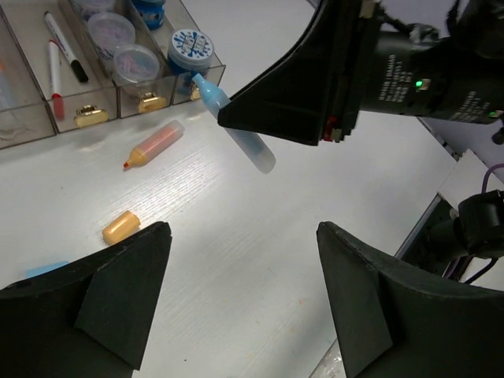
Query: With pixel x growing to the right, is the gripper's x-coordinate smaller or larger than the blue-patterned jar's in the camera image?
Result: Larger.
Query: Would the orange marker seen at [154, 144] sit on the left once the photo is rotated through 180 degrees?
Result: No.
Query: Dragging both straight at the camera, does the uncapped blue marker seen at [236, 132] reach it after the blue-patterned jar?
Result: No.
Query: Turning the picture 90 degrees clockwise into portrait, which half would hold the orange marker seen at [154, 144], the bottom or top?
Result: Top.
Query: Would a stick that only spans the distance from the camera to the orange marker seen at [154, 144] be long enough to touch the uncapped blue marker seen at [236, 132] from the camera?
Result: Yes.
